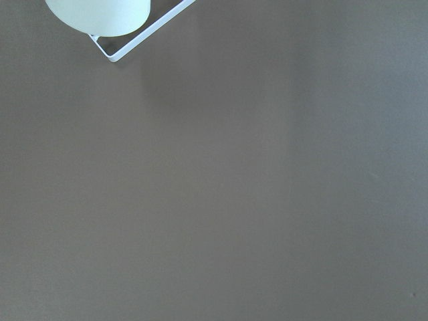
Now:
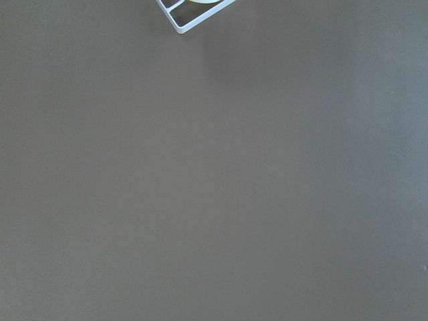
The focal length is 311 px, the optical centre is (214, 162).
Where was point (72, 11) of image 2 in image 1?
out of view
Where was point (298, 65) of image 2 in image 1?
[249, 89]
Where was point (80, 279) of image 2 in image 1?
out of view
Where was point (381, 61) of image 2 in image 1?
[351, 79]
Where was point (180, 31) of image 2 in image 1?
[112, 60]
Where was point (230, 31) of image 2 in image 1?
[169, 55]
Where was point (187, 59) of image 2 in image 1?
[121, 90]
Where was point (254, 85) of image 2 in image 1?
[198, 116]
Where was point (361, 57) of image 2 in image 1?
[326, 75]
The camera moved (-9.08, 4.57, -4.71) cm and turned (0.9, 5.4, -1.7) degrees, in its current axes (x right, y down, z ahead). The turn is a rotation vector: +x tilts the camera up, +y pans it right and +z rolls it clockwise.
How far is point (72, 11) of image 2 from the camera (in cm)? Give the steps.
In image 1: out of view, so can't triangulate
Estimated depth ~ 34.6 cm
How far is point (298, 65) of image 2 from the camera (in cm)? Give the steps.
In image 1: (249, 89)
Lens distortion: small
With the camera's turn undone = (249, 89) rotated by (-0.9, -5.4, 1.7) degrees = (222, 95)
Parallax in x = 222 - 298 = -76 px
Pixels from centre = 222 - 214 = 8 px
Depth = (focal length * move right - pixels from centre * move ahead) / parallax = (311 * (-9.08) - 8 * (-4.71)) / (-76) = (-2823.88 - (-37.68)) / (-76) = -2786.2 / (-76) = 36.7 cm
